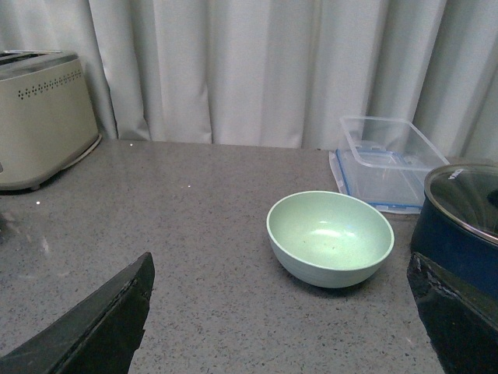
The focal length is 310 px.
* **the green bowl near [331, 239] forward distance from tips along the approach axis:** 23.2 centimetres
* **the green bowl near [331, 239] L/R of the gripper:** Right
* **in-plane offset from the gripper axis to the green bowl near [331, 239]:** Right 9.4 centimetres, down 17.9 centimetres
